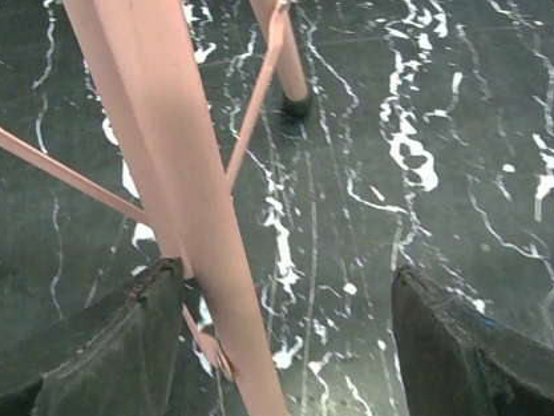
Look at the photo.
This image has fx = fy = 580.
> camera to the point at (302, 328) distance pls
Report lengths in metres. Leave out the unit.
0.322
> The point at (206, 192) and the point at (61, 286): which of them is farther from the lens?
point at (61, 286)
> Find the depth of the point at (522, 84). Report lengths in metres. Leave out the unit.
0.399
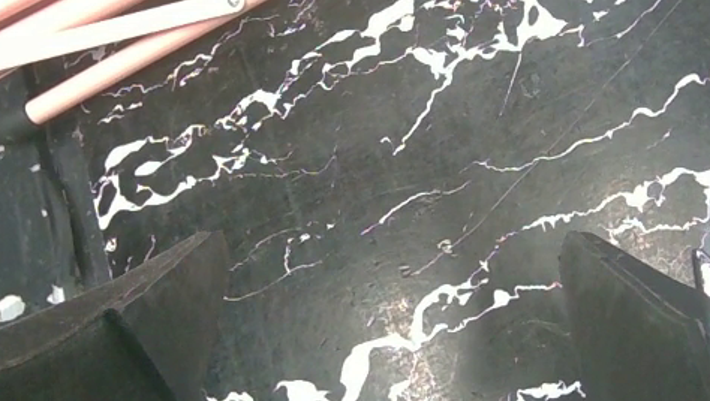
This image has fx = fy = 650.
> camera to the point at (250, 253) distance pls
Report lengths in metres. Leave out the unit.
0.312
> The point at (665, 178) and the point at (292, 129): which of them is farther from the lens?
point at (292, 129)
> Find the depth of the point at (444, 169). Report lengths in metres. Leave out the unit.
0.287
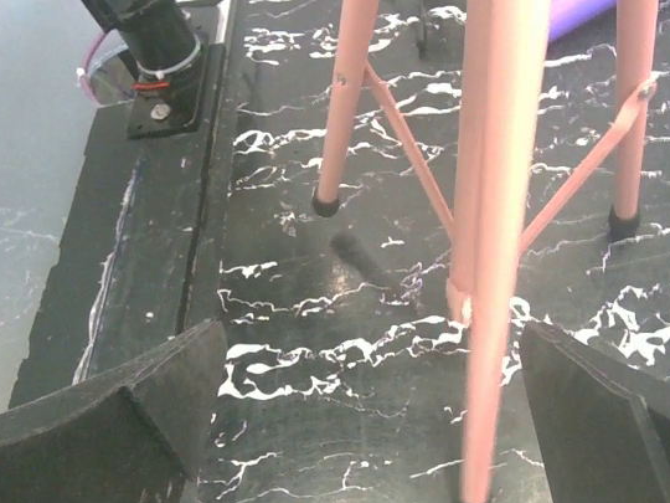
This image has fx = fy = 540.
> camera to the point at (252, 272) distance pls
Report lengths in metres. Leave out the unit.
0.404
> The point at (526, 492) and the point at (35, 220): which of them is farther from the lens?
point at (35, 220)
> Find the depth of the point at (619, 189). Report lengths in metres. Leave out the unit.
0.327
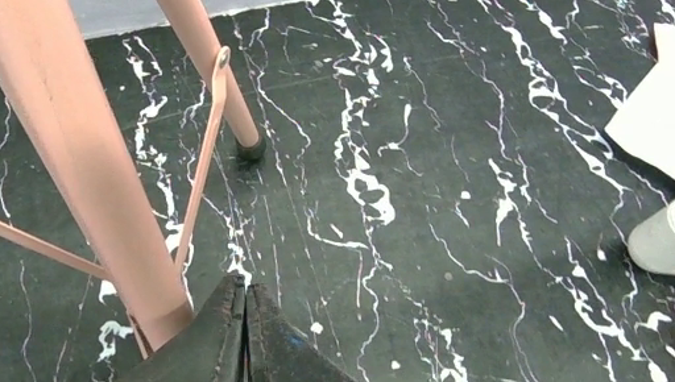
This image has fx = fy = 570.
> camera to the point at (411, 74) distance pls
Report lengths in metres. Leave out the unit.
0.437
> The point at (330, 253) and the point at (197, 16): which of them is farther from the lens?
point at (330, 253)
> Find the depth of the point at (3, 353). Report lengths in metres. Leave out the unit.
0.293
